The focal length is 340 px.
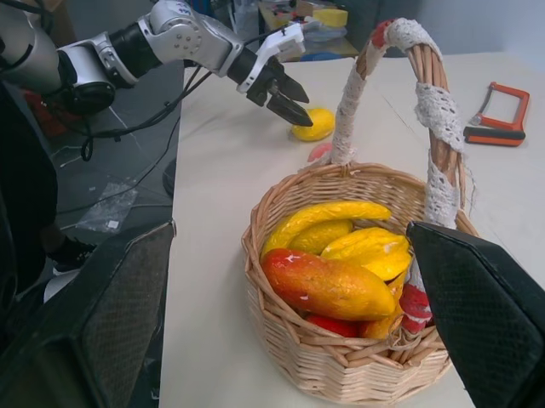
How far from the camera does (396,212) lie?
0.342 metres

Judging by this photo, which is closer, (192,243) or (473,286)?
(473,286)

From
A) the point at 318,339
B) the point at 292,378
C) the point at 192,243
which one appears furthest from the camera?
the point at 192,243

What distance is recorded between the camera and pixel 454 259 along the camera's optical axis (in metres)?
0.078

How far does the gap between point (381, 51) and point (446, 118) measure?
0.305ft

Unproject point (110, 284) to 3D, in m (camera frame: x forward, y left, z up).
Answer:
(0.062, 0.029, -0.015)

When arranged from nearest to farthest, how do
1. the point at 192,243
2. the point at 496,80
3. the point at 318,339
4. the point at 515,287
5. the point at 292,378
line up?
1. the point at 515,287
2. the point at 318,339
3. the point at 292,378
4. the point at 192,243
5. the point at 496,80

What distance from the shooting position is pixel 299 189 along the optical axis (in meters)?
0.339

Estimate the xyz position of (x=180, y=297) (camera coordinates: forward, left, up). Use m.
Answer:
(0.335, 0.088, -0.092)

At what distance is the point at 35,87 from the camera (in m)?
0.361

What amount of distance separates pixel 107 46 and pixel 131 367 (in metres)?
0.416

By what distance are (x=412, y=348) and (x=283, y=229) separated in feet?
0.510

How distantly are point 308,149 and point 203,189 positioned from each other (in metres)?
0.172

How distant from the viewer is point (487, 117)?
0.576 meters

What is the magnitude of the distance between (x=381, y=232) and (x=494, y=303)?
28.0 cm

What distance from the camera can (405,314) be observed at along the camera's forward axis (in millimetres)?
179

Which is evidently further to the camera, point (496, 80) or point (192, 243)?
point (496, 80)

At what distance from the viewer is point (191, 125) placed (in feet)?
1.853

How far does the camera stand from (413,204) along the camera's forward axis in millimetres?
327

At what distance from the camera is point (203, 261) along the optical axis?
36.8cm

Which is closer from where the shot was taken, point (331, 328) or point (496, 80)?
point (331, 328)

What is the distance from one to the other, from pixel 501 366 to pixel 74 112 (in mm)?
461

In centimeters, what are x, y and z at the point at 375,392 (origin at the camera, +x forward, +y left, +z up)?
(24.1, -7.8, -13.6)
